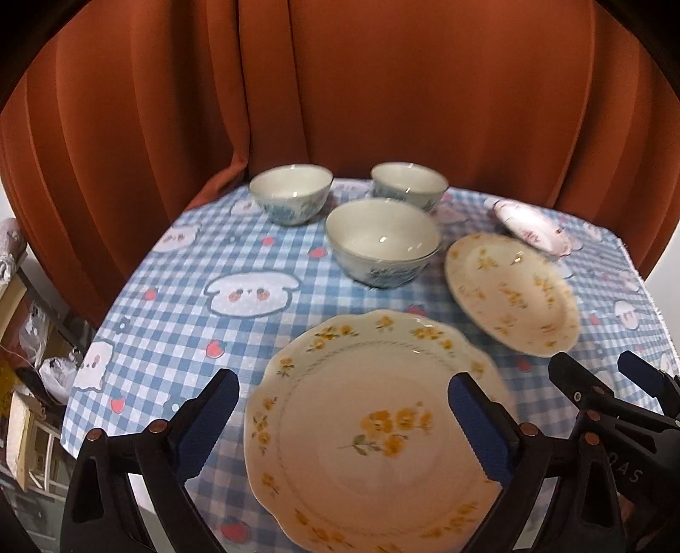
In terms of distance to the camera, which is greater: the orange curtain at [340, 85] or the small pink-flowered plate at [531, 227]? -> The small pink-flowered plate lies farther out.
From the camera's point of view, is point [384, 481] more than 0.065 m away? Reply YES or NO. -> YES
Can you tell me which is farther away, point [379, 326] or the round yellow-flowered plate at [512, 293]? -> That would be the round yellow-flowered plate at [512, 293].
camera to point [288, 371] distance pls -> Roughly 0.205 m.
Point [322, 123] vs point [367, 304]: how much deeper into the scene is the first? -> Around 0.126 m deeper.
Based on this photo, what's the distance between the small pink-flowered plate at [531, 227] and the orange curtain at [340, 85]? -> Approximately 0.458 m.
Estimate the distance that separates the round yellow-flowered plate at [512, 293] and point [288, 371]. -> 0.293 m
